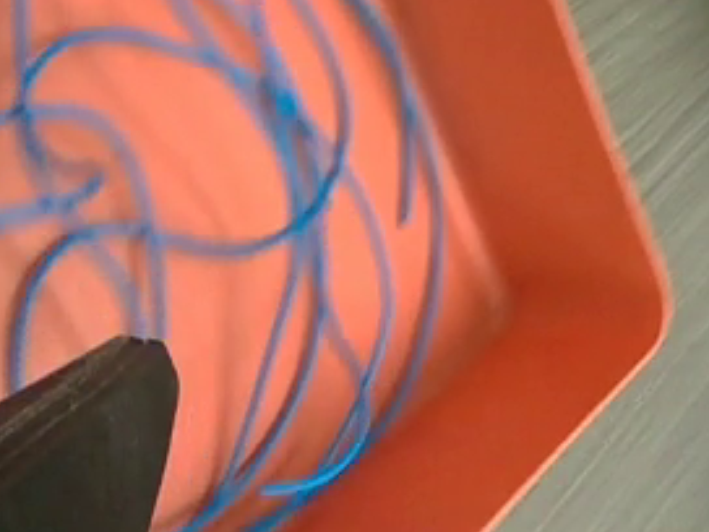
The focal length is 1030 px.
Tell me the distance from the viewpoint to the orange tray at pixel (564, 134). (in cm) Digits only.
25.7
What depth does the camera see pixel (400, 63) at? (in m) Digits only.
0.280
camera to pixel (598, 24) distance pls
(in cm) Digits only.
34.5
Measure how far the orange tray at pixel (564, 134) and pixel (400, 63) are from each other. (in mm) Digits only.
52
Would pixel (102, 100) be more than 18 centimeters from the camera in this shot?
yes
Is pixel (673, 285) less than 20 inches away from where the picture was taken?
yes
